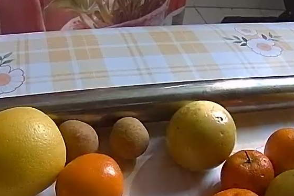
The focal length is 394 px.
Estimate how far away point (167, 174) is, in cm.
26.0
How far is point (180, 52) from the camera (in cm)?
37.1
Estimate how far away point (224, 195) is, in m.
0.215
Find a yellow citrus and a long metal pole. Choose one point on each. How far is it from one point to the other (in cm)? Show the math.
Yellow citrus: pixel (201, 135), depth ≈ 24.5 cm
Long metal pole: pixel (71, 106), depth ≈ 26.3 cm
Difference in the image plane ≈ 8.6 cm
Depth difference = 26.3 − 24.5 = 1.8 cm
Distance = √(difference in the image plane² + depth difference²) = √(8.6² + 1.8²) = 8.8 cm
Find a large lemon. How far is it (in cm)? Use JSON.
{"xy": [14, 153], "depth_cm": 20.9}
